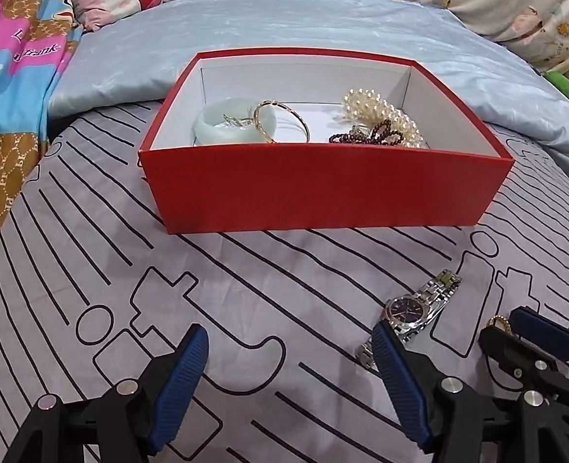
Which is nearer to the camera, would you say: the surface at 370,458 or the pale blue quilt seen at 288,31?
From the camera's viewpoint, the closer of the surface at 370,458 and the pale blue quilt seen at 288,31 is the surface at 370,458.
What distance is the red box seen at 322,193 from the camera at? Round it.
Along the camera's viewing axis, the red box seen at 322,193 is 17 centimeters out.
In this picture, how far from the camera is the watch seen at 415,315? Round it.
The watch seen at 415,315 sits 15 centimeters from the camera.
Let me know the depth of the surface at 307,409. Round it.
The distance between the camera and the surface at 307,409 comes out to 12 centimeters.
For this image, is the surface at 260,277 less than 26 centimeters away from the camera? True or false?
True
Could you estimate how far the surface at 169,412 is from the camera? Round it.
In this image, the depth of the surface at 169,412 is roughly 7 centimeters.
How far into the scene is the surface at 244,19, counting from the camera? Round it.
In this image, the depth of the surface at 244,19 is roughly 45 centimeters.
